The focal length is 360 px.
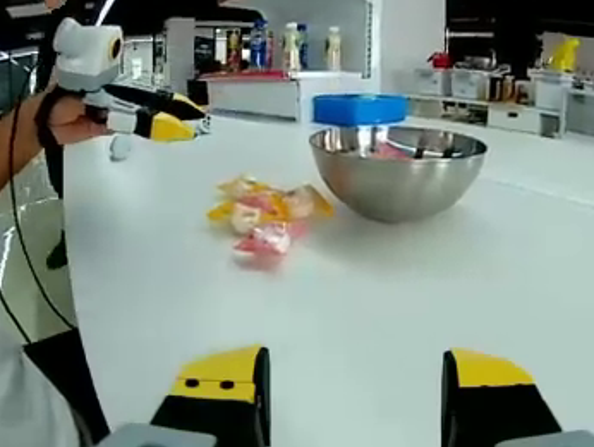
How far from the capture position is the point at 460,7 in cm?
473.2

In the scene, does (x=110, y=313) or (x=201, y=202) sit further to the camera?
(x=201, y=202)

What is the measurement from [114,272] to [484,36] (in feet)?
21.521

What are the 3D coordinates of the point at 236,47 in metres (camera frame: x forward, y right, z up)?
(1.470, -0.298, 0.769)

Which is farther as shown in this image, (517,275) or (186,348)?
(517,275)

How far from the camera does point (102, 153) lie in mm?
814

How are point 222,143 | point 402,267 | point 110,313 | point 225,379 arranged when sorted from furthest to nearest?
point 222,143, point 402,267, point 110,313, point 225,379

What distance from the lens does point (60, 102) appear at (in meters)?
0.329

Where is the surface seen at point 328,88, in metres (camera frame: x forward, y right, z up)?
(1.157, 0.099, 0.452)

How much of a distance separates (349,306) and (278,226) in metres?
0.115

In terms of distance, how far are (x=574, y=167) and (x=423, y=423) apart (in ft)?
2.301

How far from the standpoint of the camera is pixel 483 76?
7.293ft

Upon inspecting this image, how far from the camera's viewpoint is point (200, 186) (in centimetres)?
54.5

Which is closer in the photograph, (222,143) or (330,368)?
(330,368)

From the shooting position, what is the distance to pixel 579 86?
5.378ft

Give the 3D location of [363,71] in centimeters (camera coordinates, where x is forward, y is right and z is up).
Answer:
(125.6, 23.7, 56.8)

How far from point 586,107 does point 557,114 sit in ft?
0.704

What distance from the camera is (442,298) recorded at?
26.0 cm

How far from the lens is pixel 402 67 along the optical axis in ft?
9.677

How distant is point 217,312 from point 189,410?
0.192 metres

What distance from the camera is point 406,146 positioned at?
444 millimetres

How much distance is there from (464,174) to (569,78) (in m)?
2.201

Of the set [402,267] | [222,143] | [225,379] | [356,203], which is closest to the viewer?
[225,379]
